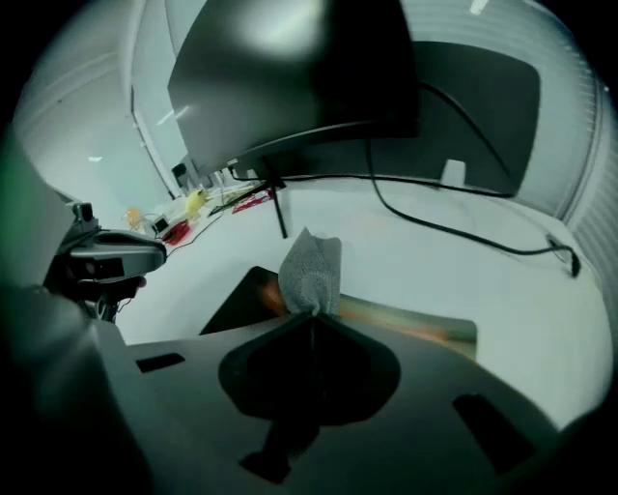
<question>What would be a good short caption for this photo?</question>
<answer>A gripper holding a grey cloth over a white office desk.</answer>
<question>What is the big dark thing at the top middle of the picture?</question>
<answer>A computer monitor</answer>
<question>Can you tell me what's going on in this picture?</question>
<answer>A wide-angle gripper camera looks over a white desk with a dark monitor, black cables, a mat and some clutter, while a piece of grey cloth sticks up at the gripper's tip.</answer>
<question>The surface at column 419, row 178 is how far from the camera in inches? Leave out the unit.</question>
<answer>9.3</answer>
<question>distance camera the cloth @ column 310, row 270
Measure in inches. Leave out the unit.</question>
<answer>5.5</answer>
